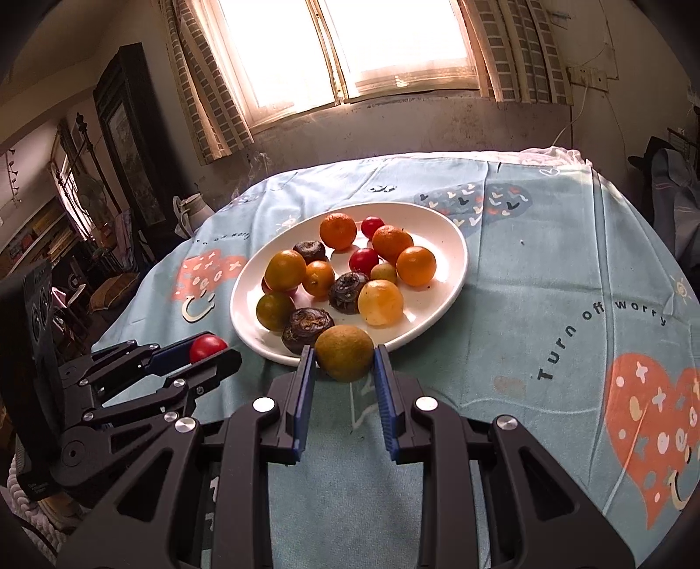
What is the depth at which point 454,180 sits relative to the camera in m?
0.411

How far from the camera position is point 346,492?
0.453 feet

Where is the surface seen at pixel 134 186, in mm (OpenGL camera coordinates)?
(-1420, 664, -1290)

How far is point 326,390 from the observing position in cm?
20.4

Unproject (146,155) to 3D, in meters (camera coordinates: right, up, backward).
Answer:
(-1.154, 0.750, -1.090)

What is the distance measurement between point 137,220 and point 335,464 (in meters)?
2.128

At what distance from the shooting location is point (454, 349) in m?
0.196

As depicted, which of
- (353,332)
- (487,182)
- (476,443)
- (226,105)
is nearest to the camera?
(476,443)

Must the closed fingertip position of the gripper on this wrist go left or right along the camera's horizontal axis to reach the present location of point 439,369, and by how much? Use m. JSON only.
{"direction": "right", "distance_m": 0.068}

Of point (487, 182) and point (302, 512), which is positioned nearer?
point (302, 512)

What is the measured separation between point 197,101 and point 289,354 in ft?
4.000

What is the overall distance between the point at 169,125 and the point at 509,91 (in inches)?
67.75

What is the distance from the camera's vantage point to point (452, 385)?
0.568 feet

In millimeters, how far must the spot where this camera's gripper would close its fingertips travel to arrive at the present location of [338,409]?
83

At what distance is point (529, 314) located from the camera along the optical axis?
0.189 metres

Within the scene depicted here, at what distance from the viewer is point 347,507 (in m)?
0.129

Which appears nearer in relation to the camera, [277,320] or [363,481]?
[363,481]

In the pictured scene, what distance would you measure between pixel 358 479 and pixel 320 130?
3.887 ft

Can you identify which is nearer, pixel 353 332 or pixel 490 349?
pixel 353 332

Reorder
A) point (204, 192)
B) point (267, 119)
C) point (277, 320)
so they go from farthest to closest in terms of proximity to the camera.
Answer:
point (204, 192)
point (267, 119)
point (277, 320)

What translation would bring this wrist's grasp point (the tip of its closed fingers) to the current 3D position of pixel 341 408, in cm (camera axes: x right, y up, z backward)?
(-0.5, -5.6, -6.0)

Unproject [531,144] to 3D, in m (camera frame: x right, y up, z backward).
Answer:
(0.716, 0.548, -0.754)

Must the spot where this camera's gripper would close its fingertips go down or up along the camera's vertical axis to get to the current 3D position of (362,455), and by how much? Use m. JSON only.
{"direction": "down", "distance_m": 0.079}

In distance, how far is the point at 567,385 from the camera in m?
0.132

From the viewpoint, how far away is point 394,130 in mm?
930

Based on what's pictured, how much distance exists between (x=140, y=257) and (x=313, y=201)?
5.993ft

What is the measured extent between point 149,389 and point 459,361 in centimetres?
33.6
